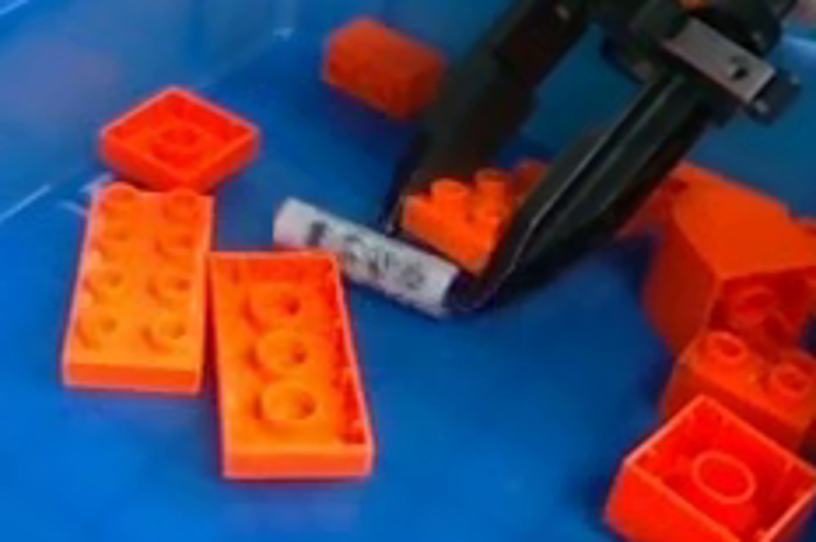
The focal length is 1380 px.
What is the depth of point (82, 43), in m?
0.35
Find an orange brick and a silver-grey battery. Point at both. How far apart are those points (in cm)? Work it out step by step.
Orange brick: at (145, 264), depth ~ 32.5 cm
Silver-grey battery: at (386, 264), depth ~ 32.8 cm
Difference in the image plane ~ 5.7 cm
Depth difference = 32.8 - 32.5 = 0.3 cm
Total distance = sqrt(difference in the image plane**2 + depth difference**2) = sqrt(5.7**2 + 0.3**2) = 5.7 cm
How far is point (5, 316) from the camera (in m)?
0.32
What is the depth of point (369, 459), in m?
0.28
